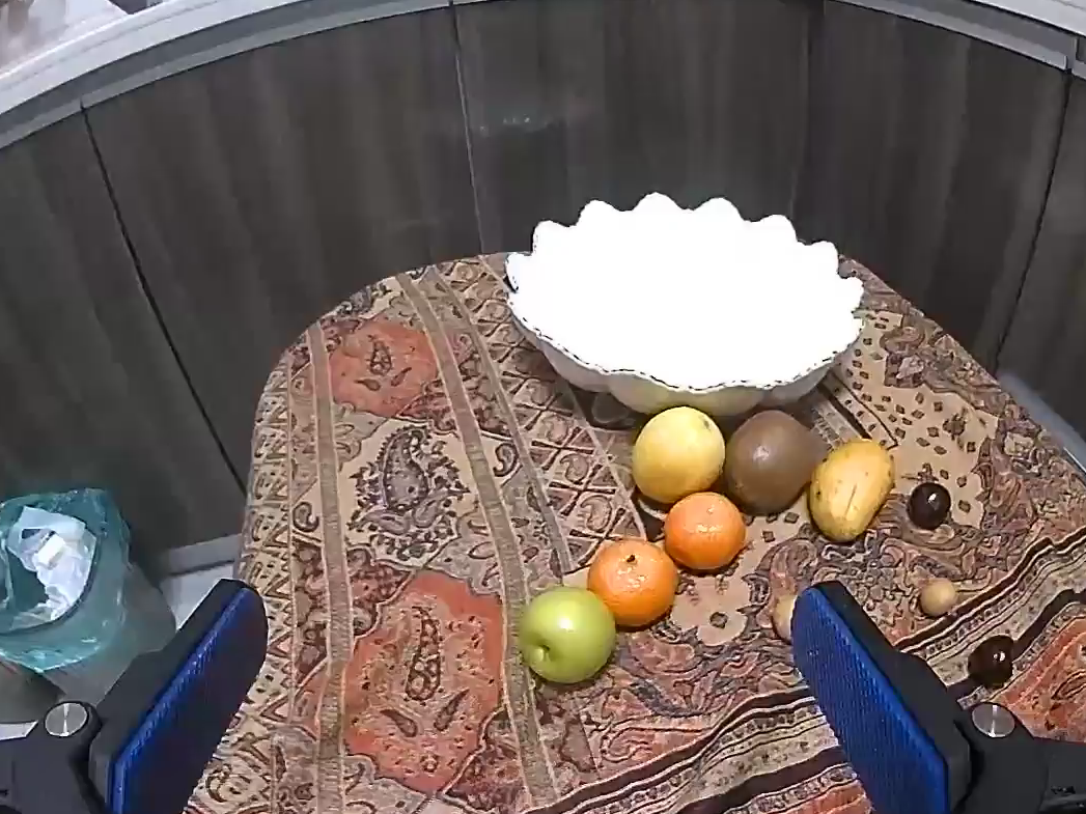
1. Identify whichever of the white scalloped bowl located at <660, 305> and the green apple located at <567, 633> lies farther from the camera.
white scalloped bowl
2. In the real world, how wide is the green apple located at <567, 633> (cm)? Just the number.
4.6
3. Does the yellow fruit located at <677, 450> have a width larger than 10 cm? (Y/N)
N
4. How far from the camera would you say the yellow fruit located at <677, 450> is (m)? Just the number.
0.361
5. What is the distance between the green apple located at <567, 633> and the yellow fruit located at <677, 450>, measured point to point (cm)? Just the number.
12.9
